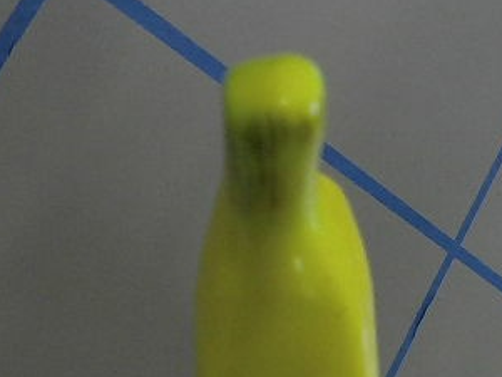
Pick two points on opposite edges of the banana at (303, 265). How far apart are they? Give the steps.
True size: about 3.2 cm
Edge pixels: (201, 265), (367, 265)
Size in pixels = 367 - 201 = 166 px
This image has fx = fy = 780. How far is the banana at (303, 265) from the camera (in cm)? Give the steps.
Distance = focal length * true size / size in pixels = 780 * 3.2 / 166 = 15.0 cm
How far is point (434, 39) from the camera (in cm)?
52.6
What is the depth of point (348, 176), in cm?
50.3
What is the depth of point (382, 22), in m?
0.492
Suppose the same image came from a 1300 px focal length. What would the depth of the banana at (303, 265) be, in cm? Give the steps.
Distance = focal length * true size / size in pixels = 1300 * 3.2 / 166 = 25.1 cm
